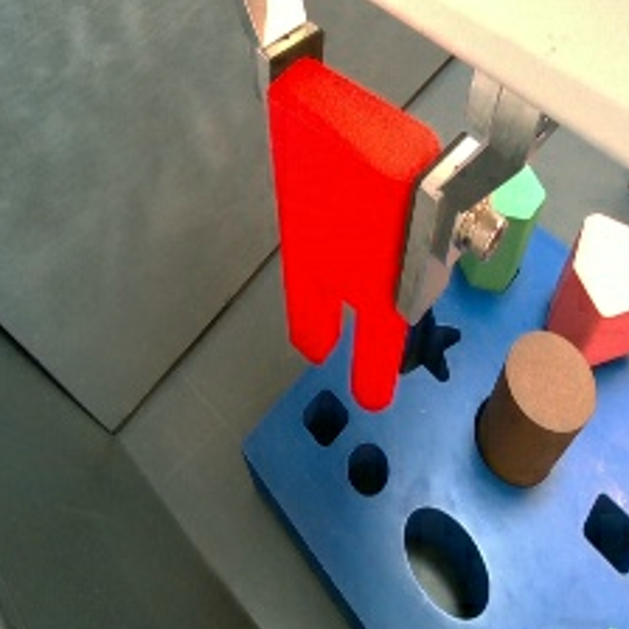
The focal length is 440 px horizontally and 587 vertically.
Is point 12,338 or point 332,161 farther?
point 12,338

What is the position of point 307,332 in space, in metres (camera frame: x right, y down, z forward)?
(-0.003, 0.006, 0.187)

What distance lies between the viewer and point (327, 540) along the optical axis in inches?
8.77

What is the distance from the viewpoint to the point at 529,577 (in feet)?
0.69

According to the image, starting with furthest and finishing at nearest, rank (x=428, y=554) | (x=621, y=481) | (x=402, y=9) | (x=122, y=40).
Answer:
(x=122, y=40)
(x=428, y=554)
(x=621, y=481)
(x=402, y=9)

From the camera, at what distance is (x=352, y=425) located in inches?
9.85

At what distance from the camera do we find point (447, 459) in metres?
0.24

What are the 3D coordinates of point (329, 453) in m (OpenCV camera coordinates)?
(0.009, 0.058, 0.244)

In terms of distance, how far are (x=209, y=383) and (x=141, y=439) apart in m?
0.05

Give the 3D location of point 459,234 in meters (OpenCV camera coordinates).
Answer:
(0.038, -0.016, 0.113)

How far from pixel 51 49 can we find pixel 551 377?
12.96 inches

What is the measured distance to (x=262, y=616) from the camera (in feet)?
0.83

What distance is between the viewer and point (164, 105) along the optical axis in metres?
0.32

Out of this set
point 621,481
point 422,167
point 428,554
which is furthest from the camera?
point 428,554

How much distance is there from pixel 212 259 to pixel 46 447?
0.516 feet

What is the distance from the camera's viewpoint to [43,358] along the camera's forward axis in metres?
0.28

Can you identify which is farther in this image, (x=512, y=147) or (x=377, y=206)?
(x=377, y=206)

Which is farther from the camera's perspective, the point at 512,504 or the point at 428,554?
the point at 428,554

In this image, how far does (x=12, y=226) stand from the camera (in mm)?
275

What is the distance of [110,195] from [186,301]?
76 millimetres

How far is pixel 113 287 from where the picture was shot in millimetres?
306

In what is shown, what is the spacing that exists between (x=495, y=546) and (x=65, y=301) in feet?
0.92

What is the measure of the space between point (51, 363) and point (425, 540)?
0.823 ft
